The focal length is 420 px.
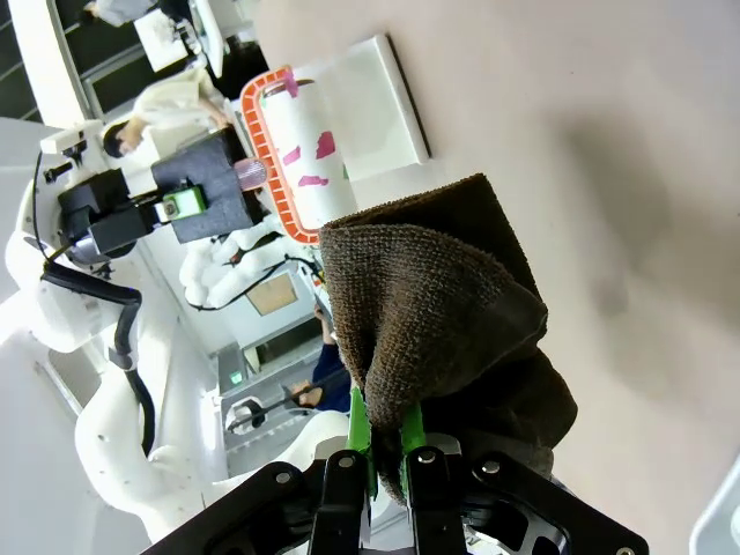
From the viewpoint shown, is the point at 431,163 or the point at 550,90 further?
the point at 431,163

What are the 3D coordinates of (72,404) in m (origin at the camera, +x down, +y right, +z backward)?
(0.760, -1.932, -2.177)

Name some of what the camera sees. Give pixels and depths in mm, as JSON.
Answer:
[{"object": "cloth", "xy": [445, 311], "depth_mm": 119}]

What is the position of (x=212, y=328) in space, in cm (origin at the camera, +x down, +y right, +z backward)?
(62.0, -232.9, -590.5)

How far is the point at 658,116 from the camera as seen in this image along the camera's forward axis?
0.128 meters

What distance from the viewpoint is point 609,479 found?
0.926 ft

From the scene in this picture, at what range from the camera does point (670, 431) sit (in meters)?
0.195

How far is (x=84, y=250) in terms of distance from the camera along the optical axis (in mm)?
367

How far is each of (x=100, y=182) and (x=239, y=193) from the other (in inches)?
6.75

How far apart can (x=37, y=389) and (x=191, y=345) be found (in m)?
3.564

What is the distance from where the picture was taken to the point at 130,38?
182.51 inches

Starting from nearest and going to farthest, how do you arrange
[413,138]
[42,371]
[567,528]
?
[567,528] → [413,138] → [42,371]

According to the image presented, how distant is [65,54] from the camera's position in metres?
4.239

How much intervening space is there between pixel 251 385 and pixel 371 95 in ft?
18.877

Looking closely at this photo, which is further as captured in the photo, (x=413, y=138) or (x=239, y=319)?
(x=239, y=319)

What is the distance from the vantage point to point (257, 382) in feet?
18.498

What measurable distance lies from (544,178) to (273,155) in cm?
18.8

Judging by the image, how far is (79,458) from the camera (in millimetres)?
1987
